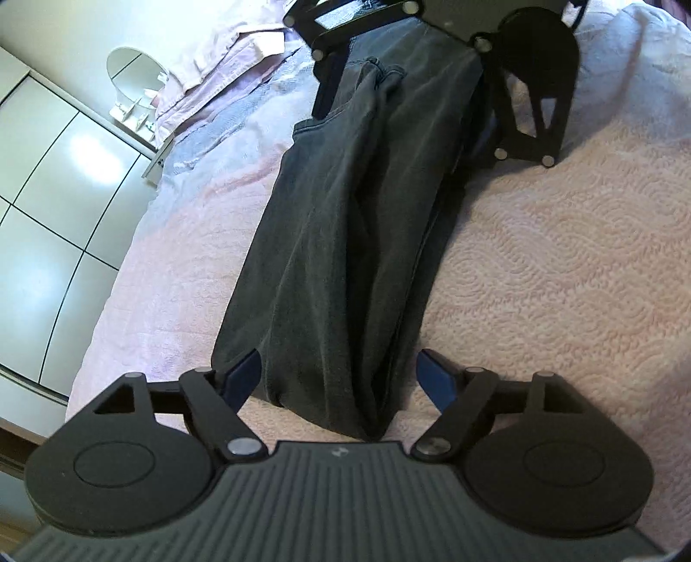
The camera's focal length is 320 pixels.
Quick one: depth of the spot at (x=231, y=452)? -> Maybe 6.0 cm.
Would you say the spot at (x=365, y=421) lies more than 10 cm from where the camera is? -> Yes
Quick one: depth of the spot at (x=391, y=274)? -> The camera is 17.1 cm from the spot at (x=391, y=274).
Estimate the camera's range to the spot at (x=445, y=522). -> Somewhere near 4.4 cm.
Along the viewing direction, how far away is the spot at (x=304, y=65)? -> Depth: 57.4 cm.
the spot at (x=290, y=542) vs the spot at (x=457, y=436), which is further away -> The spot at (x=457, y=436), I'd say.
